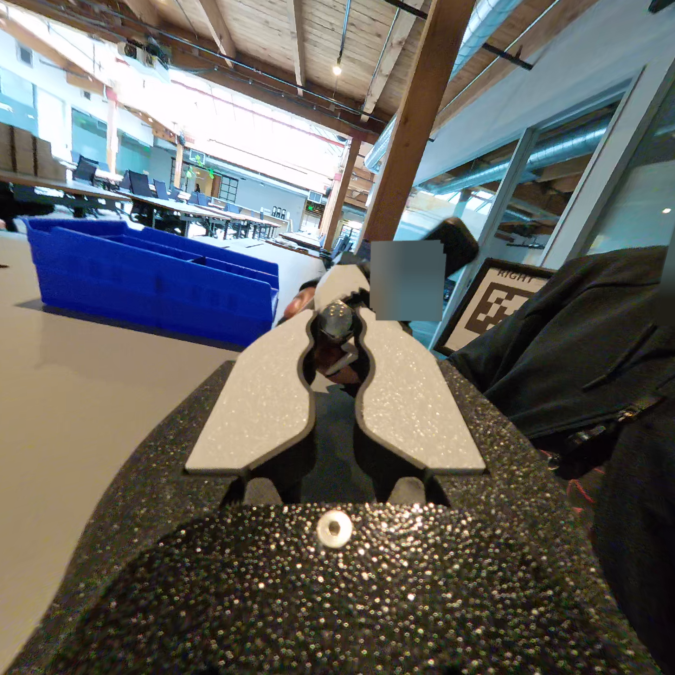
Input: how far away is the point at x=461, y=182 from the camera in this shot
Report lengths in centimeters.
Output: 427.5 centimeters
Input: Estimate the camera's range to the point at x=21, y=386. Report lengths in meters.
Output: 0.231 meters
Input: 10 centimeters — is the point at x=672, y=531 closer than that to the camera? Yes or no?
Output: no
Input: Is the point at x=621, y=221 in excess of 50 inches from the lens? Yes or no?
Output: yes
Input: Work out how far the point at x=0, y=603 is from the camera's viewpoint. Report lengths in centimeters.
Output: 12.1 centimeters
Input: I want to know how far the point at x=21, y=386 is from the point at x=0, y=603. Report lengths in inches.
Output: 6.9 inches
